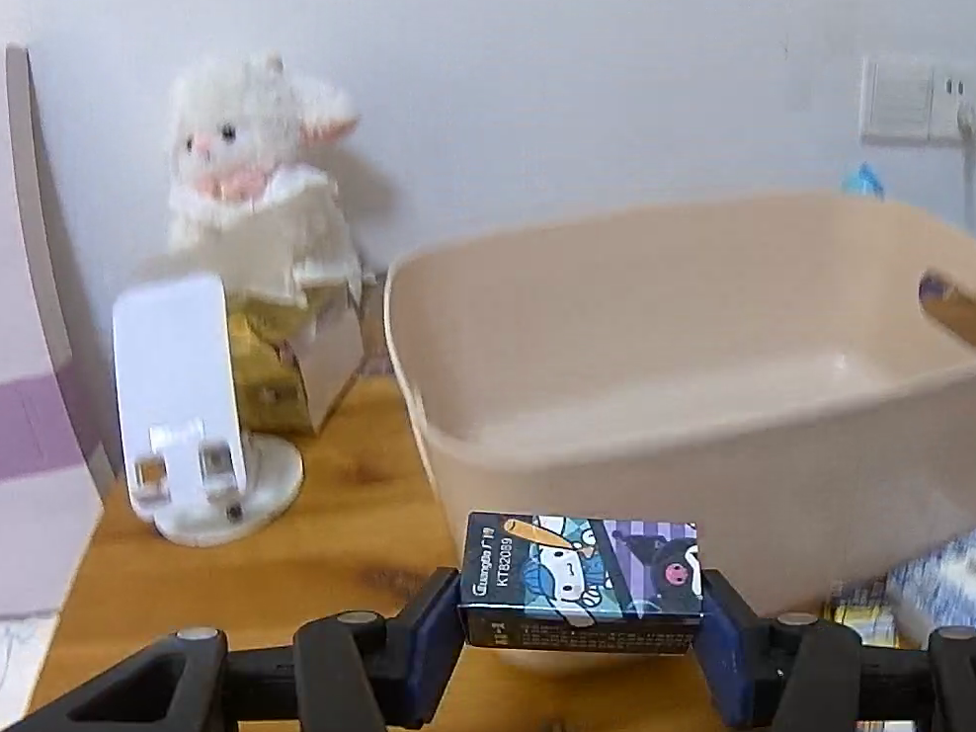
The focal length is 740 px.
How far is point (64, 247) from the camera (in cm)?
55.9
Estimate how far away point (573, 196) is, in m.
0.656
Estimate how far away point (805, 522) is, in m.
0.250
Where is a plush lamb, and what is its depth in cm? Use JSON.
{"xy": [246, 126], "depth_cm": 46.5}
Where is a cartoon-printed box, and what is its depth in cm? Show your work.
Location: (542, 582)
Edges: (460, 577), (701, 591)
Span in pixels = sqrt((701 - 460)^2 + (591 - 577)^2) = 241 px
Real span ≈ 4.7 cm
Distance from the camera = focal length * real span / span in pixels = 740 * 4.7 / 241 = 14.4 cm
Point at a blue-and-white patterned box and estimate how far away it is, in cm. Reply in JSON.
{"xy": [971, 582], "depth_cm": 27.4}
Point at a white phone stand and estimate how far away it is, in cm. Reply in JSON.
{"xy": [203, 479], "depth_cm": 32.6}
